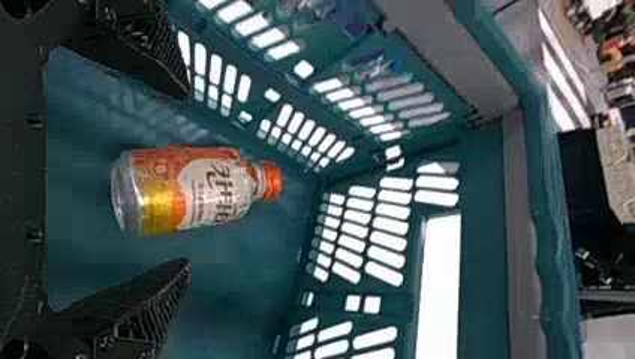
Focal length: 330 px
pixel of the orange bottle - column 216, row 192
